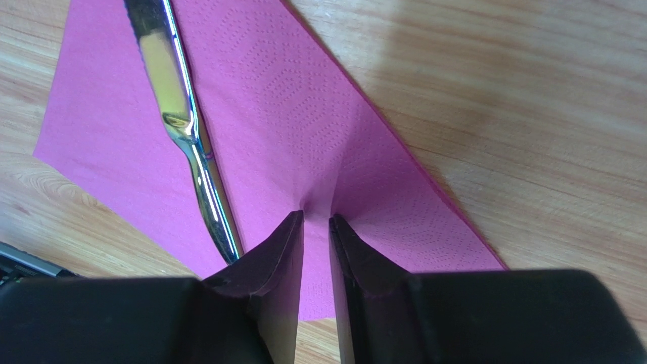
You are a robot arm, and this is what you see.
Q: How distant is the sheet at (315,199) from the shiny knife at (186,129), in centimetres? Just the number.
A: 6.2
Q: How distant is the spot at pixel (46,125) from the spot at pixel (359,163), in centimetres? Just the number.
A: 18.1
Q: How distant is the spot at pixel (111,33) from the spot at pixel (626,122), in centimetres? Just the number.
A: 16.9
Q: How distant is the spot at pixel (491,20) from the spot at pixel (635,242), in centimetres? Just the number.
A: 9.0
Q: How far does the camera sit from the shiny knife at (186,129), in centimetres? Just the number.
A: 13.7
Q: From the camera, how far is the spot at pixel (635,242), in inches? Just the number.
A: 4.2
